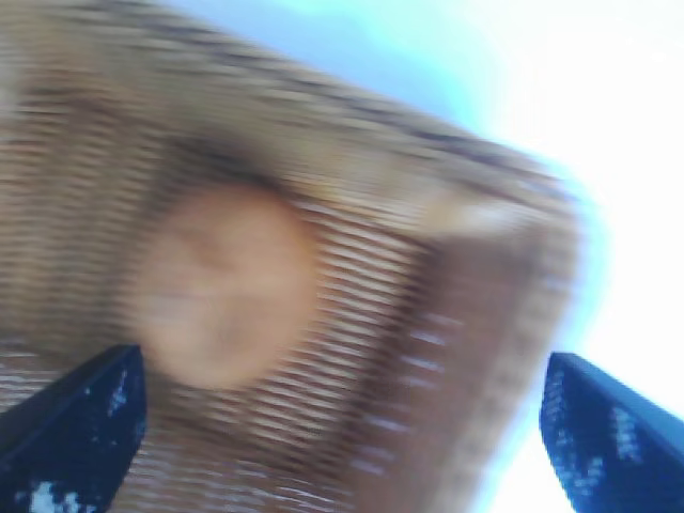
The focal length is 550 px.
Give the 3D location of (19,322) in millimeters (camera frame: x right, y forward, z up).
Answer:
(-149, 252, -35)

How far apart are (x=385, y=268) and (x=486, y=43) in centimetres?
11.6

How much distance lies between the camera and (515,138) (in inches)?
10.22

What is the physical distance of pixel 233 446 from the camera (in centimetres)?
25.7

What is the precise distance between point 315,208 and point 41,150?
0.126m

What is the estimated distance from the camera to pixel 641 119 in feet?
0.856

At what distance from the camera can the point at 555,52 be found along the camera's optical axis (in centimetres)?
25.9

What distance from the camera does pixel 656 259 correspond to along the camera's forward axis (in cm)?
26.3

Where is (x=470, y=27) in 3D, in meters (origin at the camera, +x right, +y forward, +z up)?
(0.058, 0.258, 0.102)

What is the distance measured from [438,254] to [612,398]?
15.8 centimetres

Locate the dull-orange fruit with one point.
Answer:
[218,284]

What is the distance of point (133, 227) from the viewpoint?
252 millimetres

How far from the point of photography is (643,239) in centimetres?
26.2

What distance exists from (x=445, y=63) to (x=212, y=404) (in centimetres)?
19.3

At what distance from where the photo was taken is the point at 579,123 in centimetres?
26.0
